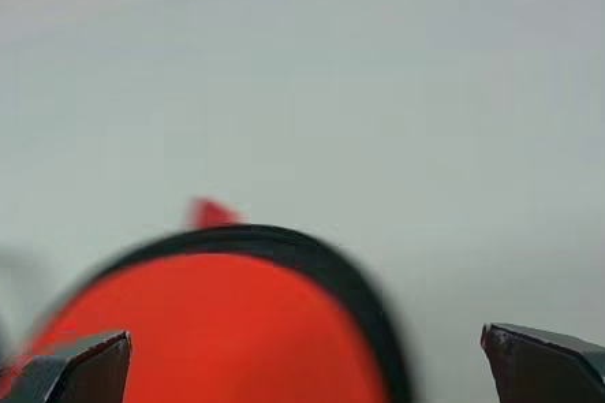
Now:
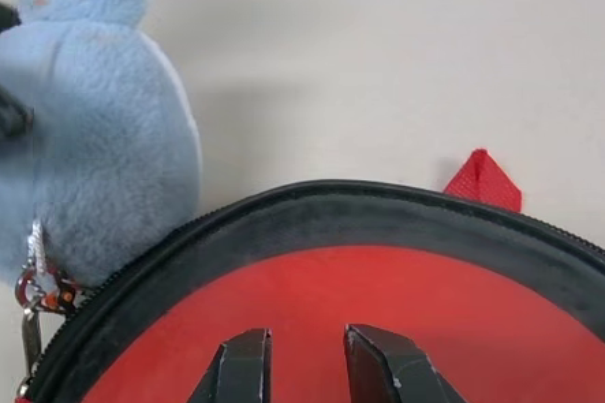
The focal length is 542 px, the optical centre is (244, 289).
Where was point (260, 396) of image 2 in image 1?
on the gripper
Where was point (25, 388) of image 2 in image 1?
out of view
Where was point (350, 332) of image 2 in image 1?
on the gripper
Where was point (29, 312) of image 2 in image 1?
out of view
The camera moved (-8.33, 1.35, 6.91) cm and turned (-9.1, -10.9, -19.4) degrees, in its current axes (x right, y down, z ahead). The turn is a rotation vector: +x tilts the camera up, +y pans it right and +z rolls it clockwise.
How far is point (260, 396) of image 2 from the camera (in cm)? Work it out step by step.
In image 1: it moves with the camera, so can't triangulate
Depth by eye ≈ 7.5 cm
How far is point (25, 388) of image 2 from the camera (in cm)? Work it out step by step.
In image 1: out of view, so can't triangulate
Depth by eye ≈ 13.4 cm
